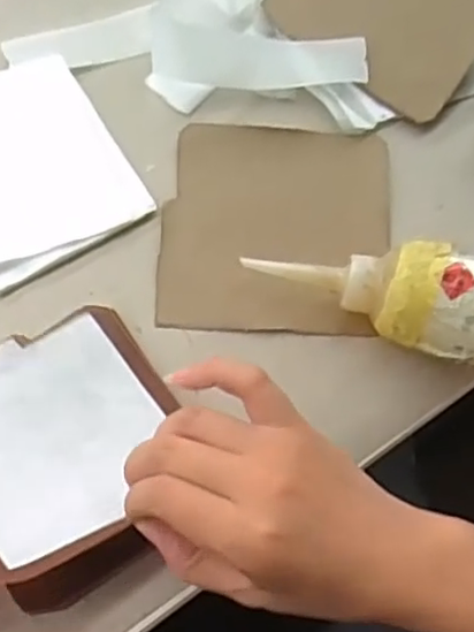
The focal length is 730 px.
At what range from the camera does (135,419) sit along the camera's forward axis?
37.3 centimetres

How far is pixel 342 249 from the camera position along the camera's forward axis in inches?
17.48

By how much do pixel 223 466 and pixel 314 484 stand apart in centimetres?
3.8

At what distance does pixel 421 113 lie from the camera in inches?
18.50

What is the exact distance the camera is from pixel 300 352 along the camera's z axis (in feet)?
1.39

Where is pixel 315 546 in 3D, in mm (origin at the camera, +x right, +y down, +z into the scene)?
(32, 92, 286)

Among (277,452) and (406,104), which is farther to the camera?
(406,104)

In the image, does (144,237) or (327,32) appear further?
(327,32)

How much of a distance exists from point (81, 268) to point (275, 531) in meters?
0.20

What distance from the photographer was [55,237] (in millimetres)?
412

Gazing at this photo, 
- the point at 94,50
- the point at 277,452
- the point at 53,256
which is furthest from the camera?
the point at 94,50

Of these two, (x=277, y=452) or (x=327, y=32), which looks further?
(x=327, y=32)

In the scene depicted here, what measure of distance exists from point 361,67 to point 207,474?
0.927 ft

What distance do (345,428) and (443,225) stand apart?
13.5 cm

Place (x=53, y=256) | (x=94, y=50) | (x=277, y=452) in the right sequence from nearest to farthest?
(x=277, y=452), (x=53, y=256), (x=94, y=50)

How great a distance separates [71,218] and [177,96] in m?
0.10

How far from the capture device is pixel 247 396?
315 mm

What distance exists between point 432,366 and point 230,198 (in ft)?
0.49

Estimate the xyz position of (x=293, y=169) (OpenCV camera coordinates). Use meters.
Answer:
(0.032, -0.085, 0.453)

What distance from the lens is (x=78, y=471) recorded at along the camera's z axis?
35.5cm

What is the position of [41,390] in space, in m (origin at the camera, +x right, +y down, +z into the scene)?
(-0.104, 0.040, 0.379)

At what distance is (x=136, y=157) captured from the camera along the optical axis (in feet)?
1.44

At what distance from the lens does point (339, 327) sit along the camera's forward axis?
0.42m
